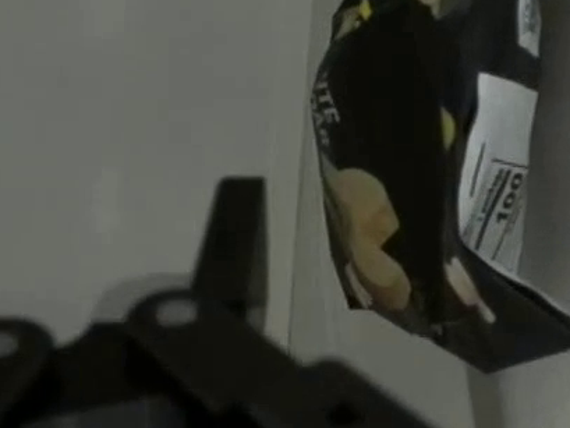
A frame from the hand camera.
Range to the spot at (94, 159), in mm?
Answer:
501 millimetres.
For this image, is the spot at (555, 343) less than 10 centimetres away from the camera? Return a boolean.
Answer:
False
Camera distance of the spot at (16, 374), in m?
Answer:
It's roughly 0.11 metres from the lens.
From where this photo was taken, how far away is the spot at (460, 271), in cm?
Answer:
I'd say 25 centimetres.
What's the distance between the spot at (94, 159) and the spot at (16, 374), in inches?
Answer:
They're about 16 inches apart.
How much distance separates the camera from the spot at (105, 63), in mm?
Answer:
492 millimetres, roughly.
